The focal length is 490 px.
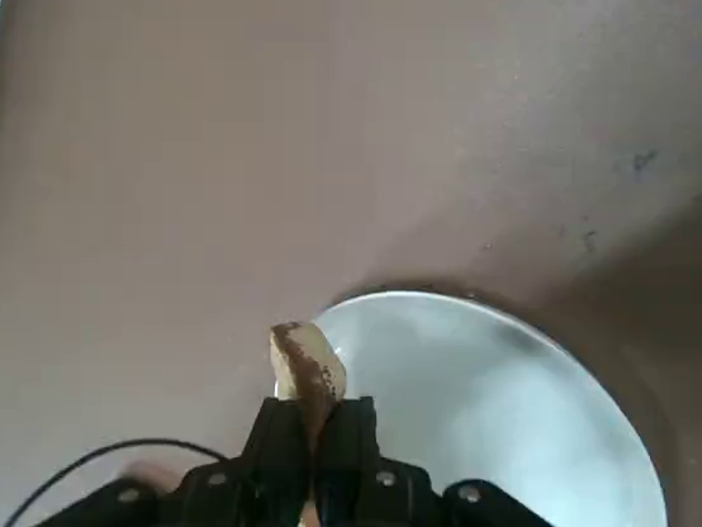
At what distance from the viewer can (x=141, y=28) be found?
0.851 feet

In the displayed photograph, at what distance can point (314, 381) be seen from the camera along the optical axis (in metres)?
0.138

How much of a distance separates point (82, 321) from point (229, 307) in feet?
0.553

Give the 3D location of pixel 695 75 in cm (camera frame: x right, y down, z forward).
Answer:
(10.6, -5.8, 15.1)

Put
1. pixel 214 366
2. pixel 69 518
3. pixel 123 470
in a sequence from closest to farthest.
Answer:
pixel 69 518 → pixel 214 366 → pixel 123 470

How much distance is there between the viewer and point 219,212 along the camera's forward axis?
271mm

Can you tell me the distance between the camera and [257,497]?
0.107m

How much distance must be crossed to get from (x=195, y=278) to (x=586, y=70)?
0.758ft

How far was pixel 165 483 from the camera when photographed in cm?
39.6

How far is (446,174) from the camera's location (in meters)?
0.200

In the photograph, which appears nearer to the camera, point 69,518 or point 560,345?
point 69,518

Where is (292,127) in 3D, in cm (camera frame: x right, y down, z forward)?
(-2.8, -6.4, 23.1)

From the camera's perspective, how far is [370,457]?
0.110 metres

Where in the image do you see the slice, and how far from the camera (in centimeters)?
[308,370], 14.1 centimeters

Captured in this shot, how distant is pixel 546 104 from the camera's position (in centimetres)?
17.4

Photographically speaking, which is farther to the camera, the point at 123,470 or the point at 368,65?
the point at 123,470

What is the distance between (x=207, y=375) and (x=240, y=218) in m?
0.119

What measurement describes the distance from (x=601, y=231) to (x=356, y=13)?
12.8 centimetres
